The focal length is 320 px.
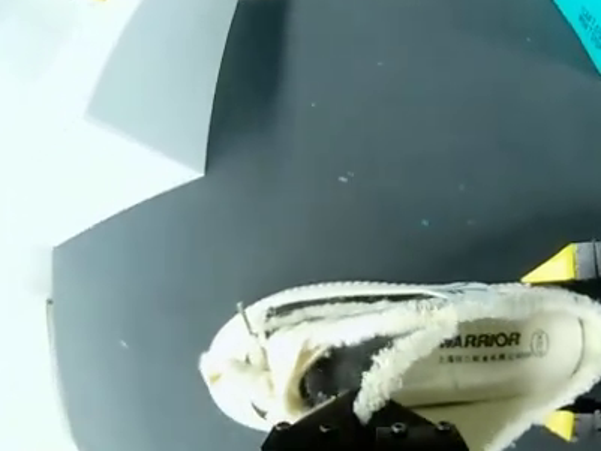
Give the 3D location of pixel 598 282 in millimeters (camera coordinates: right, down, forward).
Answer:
(203, 29, 144)

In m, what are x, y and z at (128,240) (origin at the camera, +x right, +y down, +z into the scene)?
(-0.202, 0.007, 0.330)

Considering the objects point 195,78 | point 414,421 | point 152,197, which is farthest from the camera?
point 152,197

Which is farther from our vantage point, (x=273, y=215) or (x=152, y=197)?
(x=152, y=197)

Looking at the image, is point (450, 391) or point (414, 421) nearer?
point (414, 421)

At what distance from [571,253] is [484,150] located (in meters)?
0.104

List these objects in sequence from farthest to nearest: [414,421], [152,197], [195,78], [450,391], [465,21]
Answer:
[152,197], [195,78], [465,21], [450,391], [414,421]

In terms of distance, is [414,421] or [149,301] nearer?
[414,421]

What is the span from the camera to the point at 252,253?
0.834 feet

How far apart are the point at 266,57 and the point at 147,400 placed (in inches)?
15.02

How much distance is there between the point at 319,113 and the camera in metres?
0.260

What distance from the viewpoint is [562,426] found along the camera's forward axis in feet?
0.342

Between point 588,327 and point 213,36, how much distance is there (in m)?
0.443

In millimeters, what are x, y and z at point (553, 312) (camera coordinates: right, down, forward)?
(147, 46, 137)

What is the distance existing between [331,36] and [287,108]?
9.4 cm

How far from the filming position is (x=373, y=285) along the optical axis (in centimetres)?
19.1

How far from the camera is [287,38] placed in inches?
11.95

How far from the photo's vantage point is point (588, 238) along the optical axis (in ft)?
0.506

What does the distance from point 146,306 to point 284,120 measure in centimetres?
22.6

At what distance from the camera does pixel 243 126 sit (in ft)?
0.953

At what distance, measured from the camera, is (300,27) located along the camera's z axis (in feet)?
0.987

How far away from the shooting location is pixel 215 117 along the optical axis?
311 mm

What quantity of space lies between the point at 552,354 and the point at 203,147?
33.4 cm
